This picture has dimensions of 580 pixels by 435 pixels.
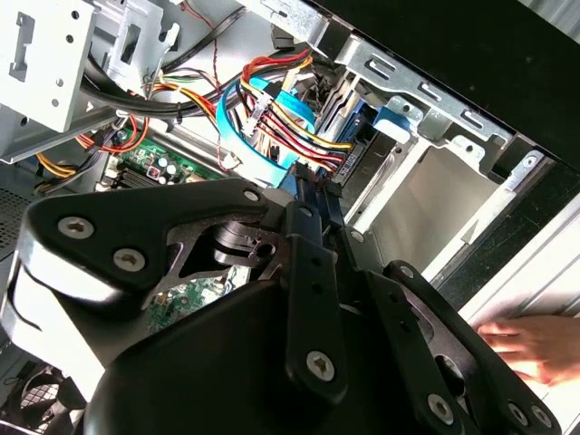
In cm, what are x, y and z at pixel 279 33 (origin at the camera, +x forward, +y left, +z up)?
(23.1, 0.6, 11.8)

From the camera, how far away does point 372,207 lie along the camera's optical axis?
18.7cm

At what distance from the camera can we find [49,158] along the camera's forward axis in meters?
0.34

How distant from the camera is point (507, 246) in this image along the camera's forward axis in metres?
0.17

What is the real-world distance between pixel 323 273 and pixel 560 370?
0.40 metres

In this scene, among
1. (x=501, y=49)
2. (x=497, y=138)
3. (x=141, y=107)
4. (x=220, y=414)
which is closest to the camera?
(x=220, y=414)

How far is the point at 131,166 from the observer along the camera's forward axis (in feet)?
1.08

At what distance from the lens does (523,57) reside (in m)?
0.13

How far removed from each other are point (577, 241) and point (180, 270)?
40.7 centimetres

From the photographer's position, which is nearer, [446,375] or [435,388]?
[435,388]

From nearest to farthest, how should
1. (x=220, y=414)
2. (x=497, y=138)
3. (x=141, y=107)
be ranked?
1. (x=220, y=414)
2. (x=497, y=138)
3. (x=141, y=107)

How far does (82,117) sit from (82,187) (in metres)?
0.12

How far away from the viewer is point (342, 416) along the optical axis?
65 millimetres

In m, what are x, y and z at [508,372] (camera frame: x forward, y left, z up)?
(0.093, -0.058, -0.041)

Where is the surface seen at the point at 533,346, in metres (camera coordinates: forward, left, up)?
(0.367, -0.253, -0.136)

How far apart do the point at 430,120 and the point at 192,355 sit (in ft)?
0.50

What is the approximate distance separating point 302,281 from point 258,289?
11 millimetres

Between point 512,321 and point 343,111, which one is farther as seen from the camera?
point 512,321

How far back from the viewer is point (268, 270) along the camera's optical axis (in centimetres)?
10.3

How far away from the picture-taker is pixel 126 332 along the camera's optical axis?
0.07 meters

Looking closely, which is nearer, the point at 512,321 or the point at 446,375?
the point at 446,375

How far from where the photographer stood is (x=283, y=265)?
94 millimetres

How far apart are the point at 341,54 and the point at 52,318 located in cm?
13.1
